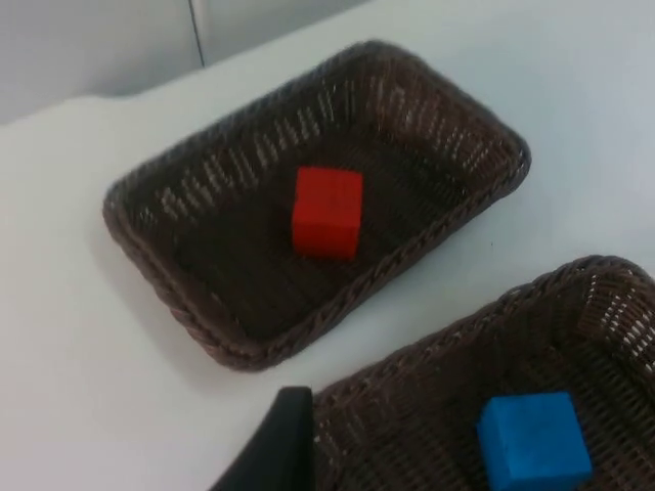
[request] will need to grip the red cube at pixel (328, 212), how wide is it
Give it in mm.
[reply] 49 mm
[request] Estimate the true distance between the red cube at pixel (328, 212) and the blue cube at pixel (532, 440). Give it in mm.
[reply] 203 mm
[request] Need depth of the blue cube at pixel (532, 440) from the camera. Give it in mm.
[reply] 374 mm
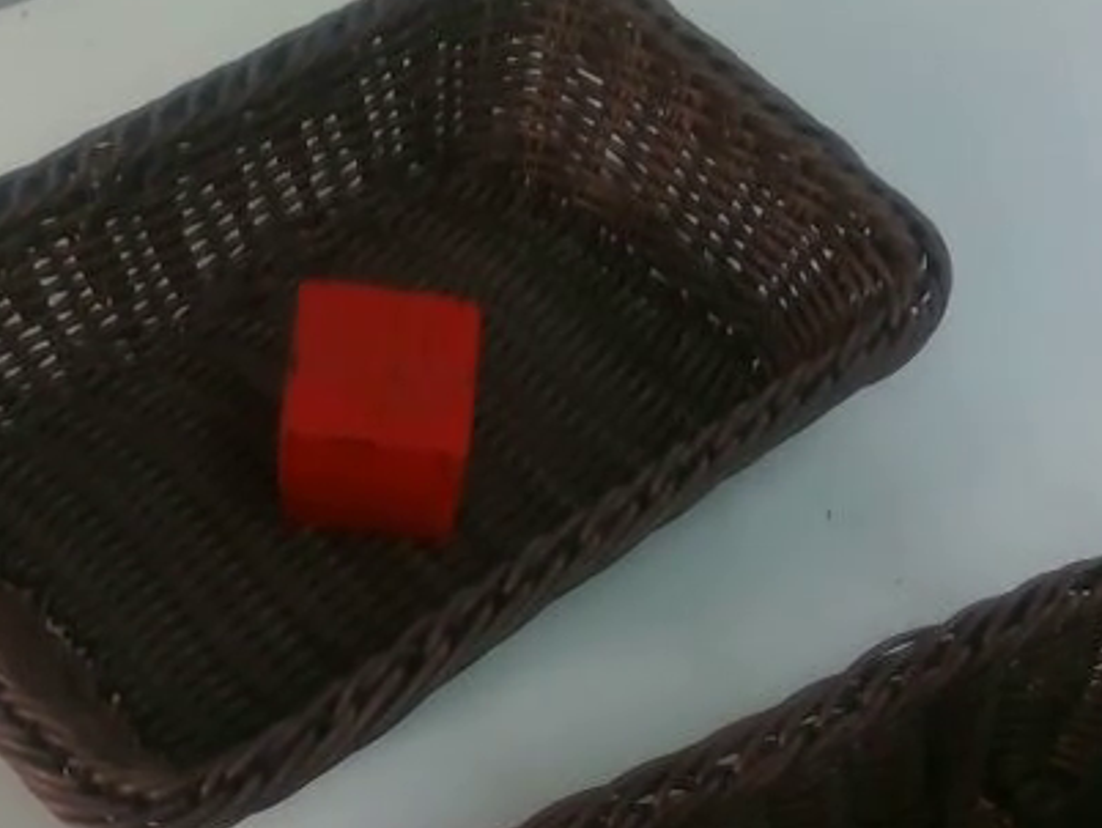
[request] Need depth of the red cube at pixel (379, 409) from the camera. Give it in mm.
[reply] 433 mm
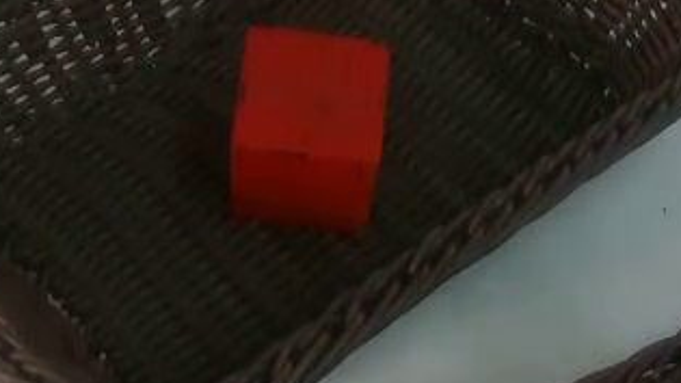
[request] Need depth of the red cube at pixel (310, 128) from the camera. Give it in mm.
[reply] 434 mm
